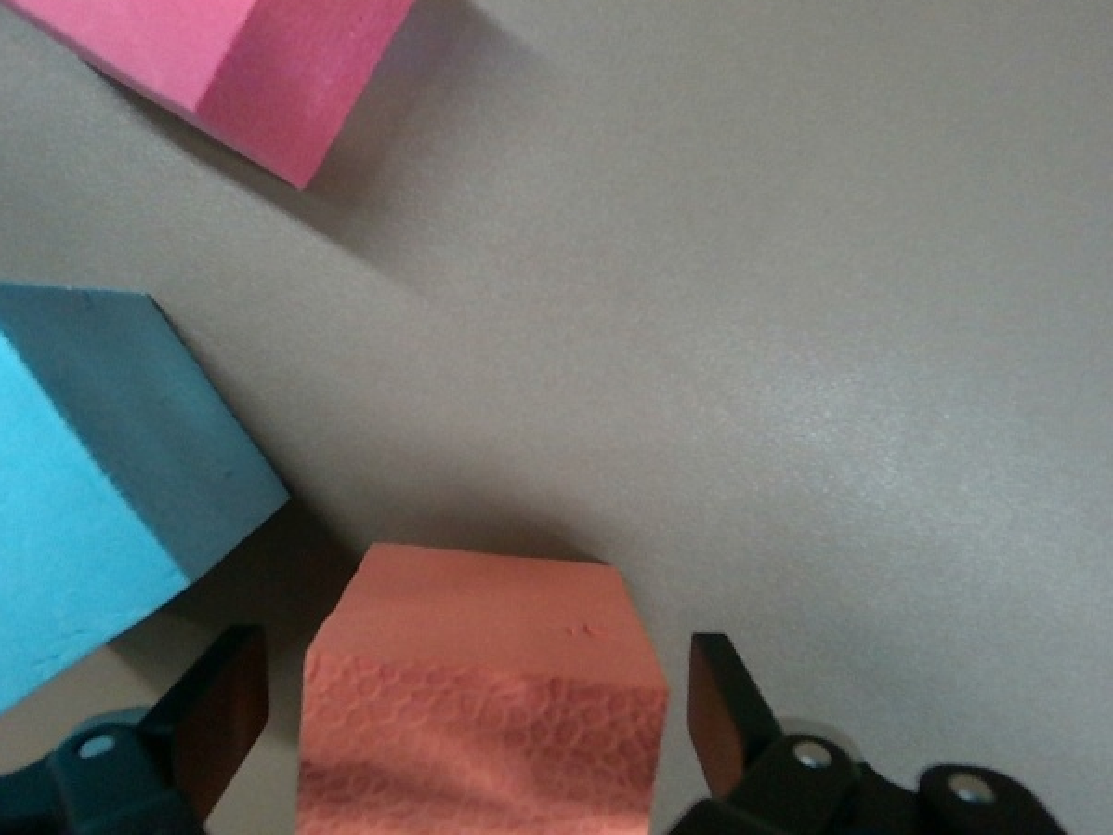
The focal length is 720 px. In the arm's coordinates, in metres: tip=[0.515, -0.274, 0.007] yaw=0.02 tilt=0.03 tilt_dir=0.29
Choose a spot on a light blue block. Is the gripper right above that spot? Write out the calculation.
Light blue block: pixel (56, 501)
Going straight down, the gripper lands at: (479, 669)
Gap right in the picture: about -0.064 m
Gap up in the picture: about 0.050 m
Picture right, in the arm's axes = (cos(yaw), sin(yaw)) = (cos(0.02), sin(0.02)) = (1.000, 0.020)
Picture up, in the arm's axes = (-sin(yaw), cos(yaw)) = (-0.020, 1.000)
Move = gap right * picture right + gap up * picture up = -0.064 * (1.000, 0.020) + 0.050 * (-0.020, 1.000) = (-0.065, 0.049) m
Goal = tip + move = (0.515, -0.274) + (-0.065, 0.049) = (0.450, -0.225) m
Length of the move = sqrt((-0.065)^2 + 0.049^2) = 0.081 m
Lined up (within 0.02 m)? 0.081 >= 0.02, so no
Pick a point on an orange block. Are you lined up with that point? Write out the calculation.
Orange block: pixel (482, 696)
Going straight down, the gripper lands at: (479, 669)
Gap right in the picture: about 0.003 m
Gap up in the picture: about 0.017 m, ignoring height (the point only appears below the landing spot because of the viewpoint)
Picture right, in the arm's axes = (cos(yaw), sin(yaw)) = (cos(0.02), sin(0.02)) = (1.000, 0.020)
Picture up, in the arm's axes = (-sin(yaw), cos(yaw)) = (-0.020, 1.000)
Move = gap right * picture right + gap up * picture up = 0.003 * (1.000, 0.020) + 0.017 * (-0.020, 1.000) = (0.003, 0.017) m
Goal = tip + move = (0.515, -0.274) + (0.003, 0.017) = (0.518, -0.257) m
Length of the move = sqrt(0.003^2 + 0.017^2) = 0.017 m
Lined up (within 0.02 m)? 0.017 < 0.02, so yes
